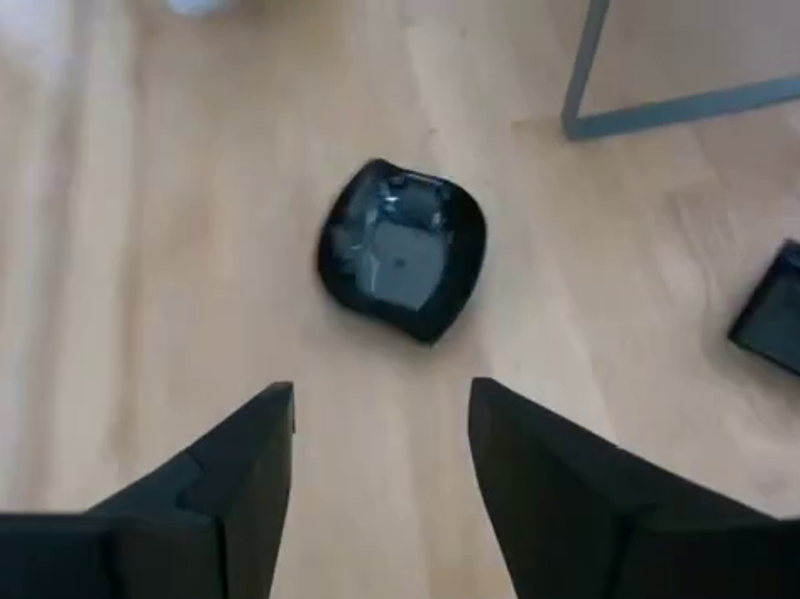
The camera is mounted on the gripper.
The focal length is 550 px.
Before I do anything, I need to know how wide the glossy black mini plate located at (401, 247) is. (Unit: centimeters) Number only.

8.4

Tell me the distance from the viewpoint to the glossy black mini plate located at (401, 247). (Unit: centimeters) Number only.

28.5

